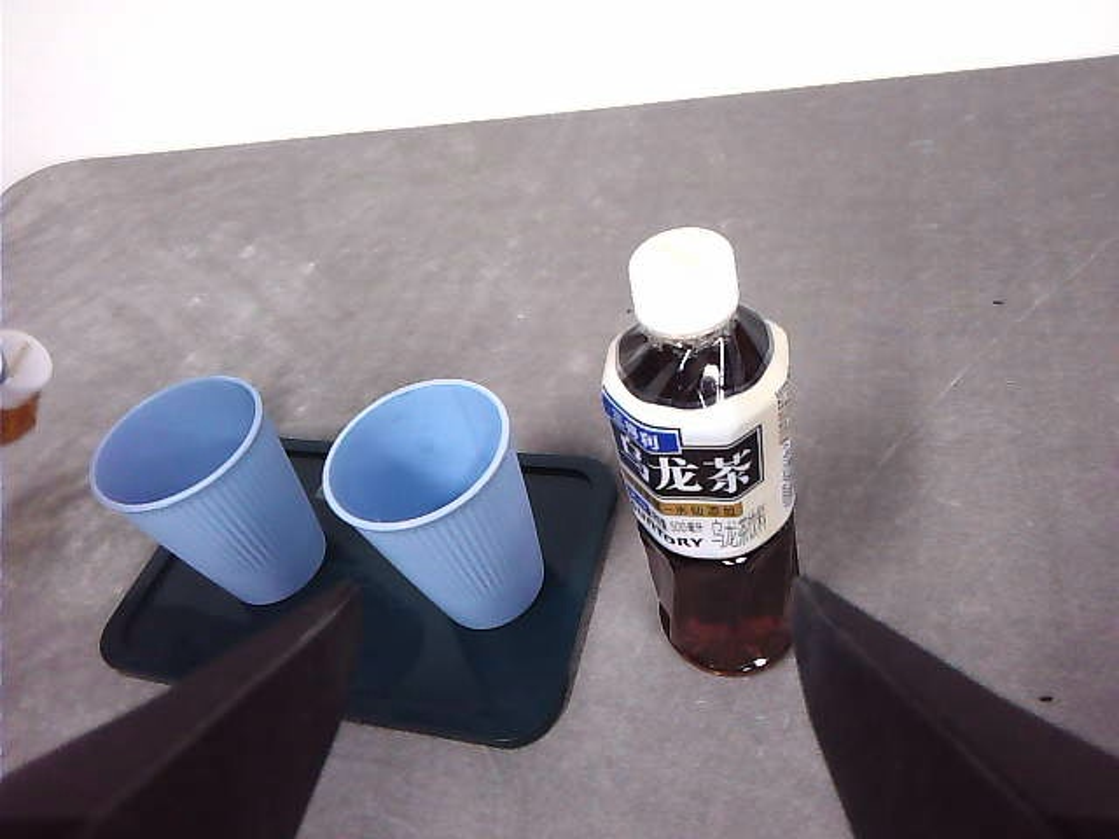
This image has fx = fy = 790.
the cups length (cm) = 12.1
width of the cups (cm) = 7.6
